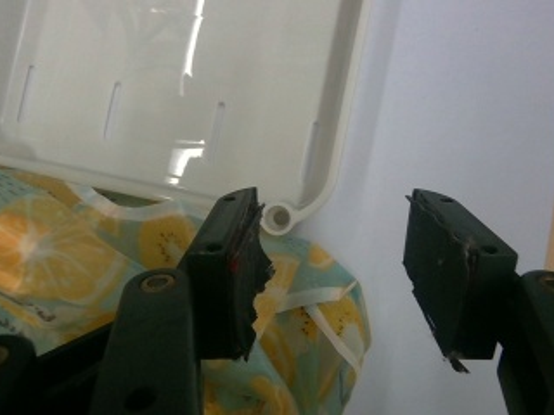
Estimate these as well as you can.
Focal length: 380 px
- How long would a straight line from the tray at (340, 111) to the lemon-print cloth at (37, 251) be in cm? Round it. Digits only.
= 14
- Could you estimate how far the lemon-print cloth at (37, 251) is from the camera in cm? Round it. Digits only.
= 12
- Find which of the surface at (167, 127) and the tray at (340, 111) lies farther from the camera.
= surface at (167, 127)
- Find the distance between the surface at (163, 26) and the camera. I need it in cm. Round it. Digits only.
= 22
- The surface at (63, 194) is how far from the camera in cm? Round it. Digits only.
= 18
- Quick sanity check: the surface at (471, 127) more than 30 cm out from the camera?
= No
